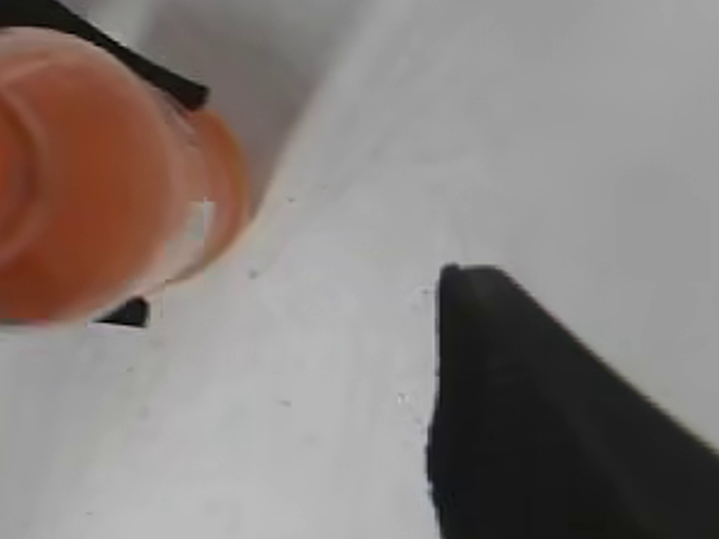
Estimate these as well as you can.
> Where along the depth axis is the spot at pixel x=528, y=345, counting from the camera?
About 4.1 in from the camera.
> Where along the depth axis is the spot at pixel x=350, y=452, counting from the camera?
About 16.1 in from the camera.
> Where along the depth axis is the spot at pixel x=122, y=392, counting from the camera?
About 16.2 in from the camera.
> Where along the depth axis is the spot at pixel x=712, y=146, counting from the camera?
About 16.0 in from the camera.
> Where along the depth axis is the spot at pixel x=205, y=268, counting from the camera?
About 16.0 in from the camera.
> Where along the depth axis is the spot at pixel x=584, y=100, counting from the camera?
About 15.9 in from the camera.
